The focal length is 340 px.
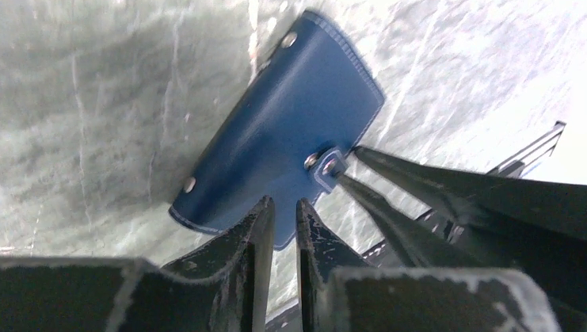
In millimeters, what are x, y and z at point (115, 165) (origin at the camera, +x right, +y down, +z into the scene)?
(-67, 0, 129)

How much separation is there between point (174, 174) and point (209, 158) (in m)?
0.017

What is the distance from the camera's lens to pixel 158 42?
0.118 metres

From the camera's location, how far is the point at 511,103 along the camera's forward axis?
375 mm

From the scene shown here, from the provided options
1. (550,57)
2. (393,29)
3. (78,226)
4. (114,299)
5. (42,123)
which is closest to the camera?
(114,299)

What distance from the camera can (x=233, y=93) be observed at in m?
0.146

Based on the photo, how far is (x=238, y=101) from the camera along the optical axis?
15.0 centimetres

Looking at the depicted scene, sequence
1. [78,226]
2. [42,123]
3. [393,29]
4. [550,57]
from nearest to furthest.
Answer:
[42,123]
[78,226]
[393,29]
[550,57]

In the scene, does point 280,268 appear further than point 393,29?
Yes

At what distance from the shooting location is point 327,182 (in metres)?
0.182

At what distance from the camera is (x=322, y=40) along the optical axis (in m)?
0.143

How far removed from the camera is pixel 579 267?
0.394 feet

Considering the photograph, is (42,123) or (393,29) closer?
(42,123)

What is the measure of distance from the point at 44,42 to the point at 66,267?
93 mm

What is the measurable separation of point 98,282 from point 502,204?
144mm

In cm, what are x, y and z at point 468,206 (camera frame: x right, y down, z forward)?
(7.5, 1.7, 14.4)

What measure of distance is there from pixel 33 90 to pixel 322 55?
10.4 centimetres

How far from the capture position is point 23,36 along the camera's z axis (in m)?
0.095

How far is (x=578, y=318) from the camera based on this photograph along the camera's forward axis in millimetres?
100

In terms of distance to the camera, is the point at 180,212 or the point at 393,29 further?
the point at 393,29

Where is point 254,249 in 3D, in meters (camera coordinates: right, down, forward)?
(-0.010, 0.022, 0.090)

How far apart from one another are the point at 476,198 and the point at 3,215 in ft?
0.572

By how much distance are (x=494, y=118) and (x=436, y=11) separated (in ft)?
0.670
